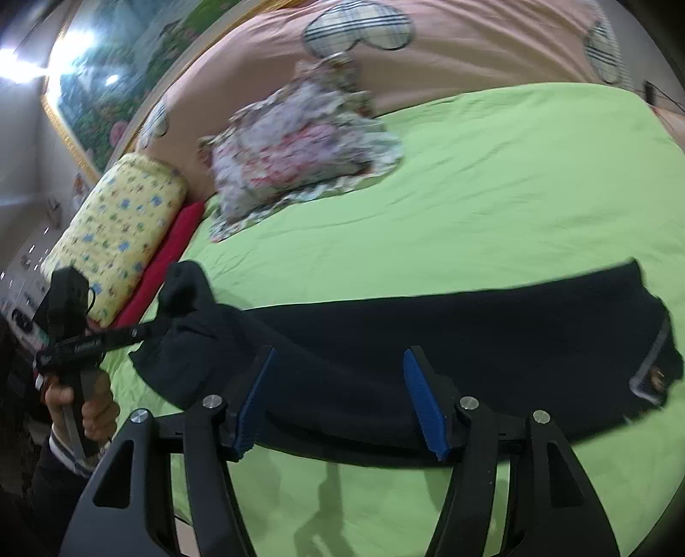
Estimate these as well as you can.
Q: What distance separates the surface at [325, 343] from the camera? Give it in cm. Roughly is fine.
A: It's about 22 cm away.
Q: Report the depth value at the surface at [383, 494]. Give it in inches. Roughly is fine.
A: Its depth is about 5 in.
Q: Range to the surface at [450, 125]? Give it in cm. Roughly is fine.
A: That's 37 cm.
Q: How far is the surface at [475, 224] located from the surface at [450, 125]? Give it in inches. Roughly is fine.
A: I get 10 in.
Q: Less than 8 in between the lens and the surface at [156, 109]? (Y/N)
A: N.
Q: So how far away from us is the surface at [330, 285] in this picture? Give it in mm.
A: The camera is 310 mm from the surface at [330, 285].
